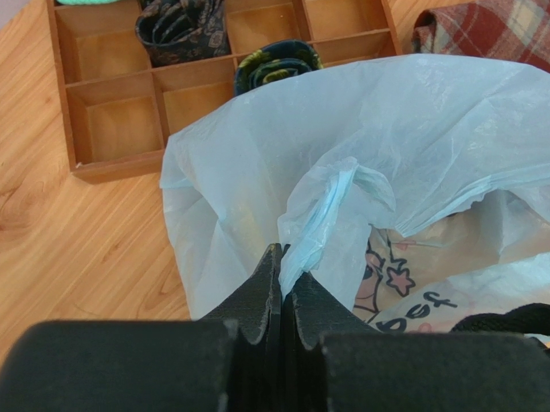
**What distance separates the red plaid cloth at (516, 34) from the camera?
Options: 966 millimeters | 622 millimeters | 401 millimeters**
401 millimeters

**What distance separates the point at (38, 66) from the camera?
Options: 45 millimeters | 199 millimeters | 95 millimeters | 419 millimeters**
419 millimeters

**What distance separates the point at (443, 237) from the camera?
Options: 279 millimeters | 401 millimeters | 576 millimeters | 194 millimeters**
401 millimeters

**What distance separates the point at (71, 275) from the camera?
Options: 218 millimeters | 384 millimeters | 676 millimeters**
384 millimeters

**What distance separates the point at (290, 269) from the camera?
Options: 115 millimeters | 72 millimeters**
115 millimeters

